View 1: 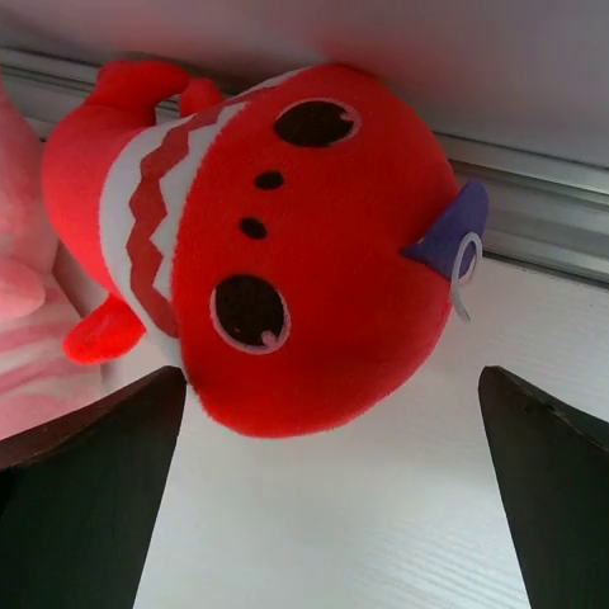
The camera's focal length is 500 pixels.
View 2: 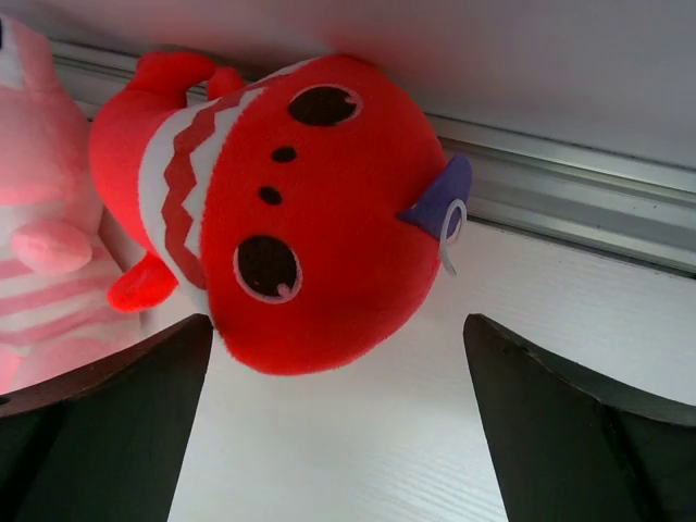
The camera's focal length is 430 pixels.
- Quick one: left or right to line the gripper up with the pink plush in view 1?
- Left.
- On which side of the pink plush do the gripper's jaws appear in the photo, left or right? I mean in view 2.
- Right.
